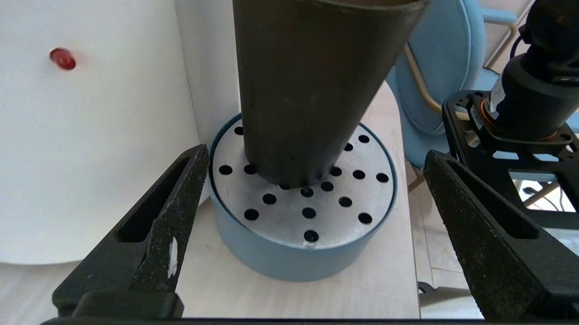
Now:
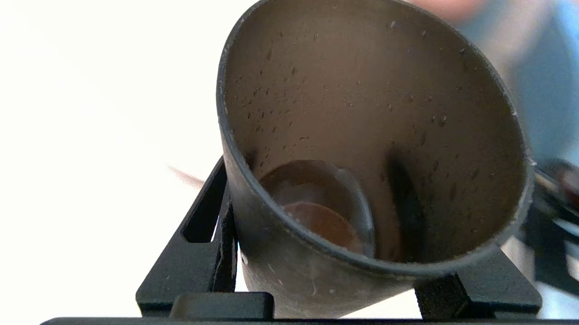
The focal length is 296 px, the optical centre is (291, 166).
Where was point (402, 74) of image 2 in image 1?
out of view
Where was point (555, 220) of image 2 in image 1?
[490, 153]
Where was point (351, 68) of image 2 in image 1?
out of view
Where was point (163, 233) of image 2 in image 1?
out of view
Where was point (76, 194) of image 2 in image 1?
out of view
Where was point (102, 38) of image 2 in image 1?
out of view
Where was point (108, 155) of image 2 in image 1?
out of view
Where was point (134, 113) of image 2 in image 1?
out of view
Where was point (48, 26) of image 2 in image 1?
out of view
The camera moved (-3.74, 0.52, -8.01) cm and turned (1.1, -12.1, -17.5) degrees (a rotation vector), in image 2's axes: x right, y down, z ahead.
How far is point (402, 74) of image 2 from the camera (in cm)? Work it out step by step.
In image 1: out of view, so can't triangulate
Depth ≈ 12.5 cm
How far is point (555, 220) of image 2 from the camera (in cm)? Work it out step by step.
In image 1: (490, 153)
Lens distortion: small
With the camera's turn undone = (490, 153) rotated by (-1.1, 12.1, 17.5) degrees = (589, 240)
Parallax in x = 589 - 555 = 34 px
Pixels from centre = 589 - 291 = 298 px
Depth = (focal length × move right - pixels from centre × move ahead) / parallax = (296 × (-3.74) - 298 × (-8.01)) / 34 = (-1107.04 - (-2386.98)) / 34 = 1279.94 / 34 = 37.6 cm
